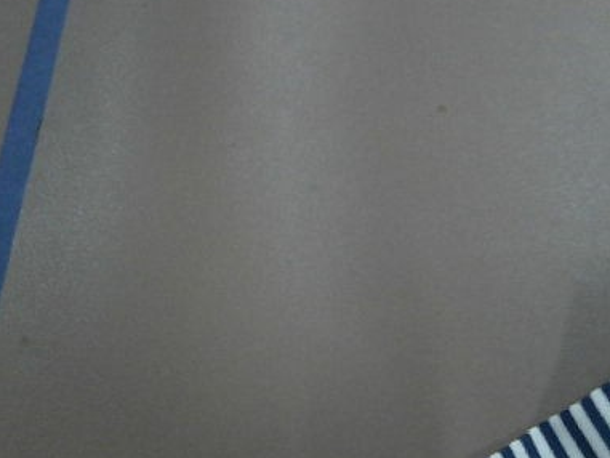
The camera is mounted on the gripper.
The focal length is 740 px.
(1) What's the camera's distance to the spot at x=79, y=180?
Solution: 0.215 meters.
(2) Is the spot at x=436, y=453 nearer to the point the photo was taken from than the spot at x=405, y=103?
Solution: Yes.
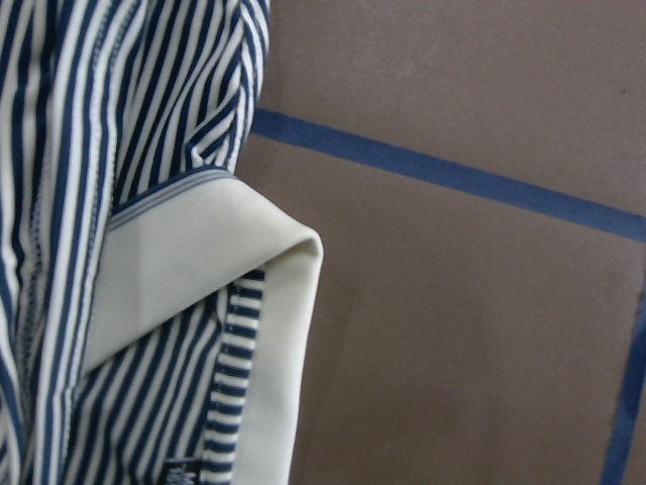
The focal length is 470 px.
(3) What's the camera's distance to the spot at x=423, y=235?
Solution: 0.179 meters.
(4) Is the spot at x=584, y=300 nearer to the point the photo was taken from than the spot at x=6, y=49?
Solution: No.
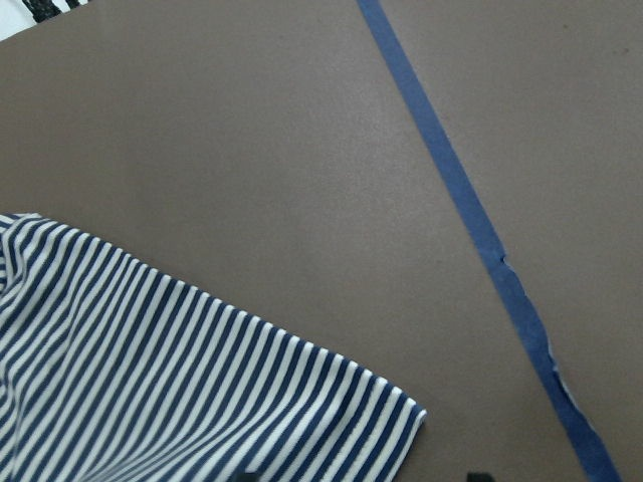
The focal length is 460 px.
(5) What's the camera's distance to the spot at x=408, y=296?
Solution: 0.188 meters.
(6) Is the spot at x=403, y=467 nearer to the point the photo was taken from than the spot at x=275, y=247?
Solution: Yes.
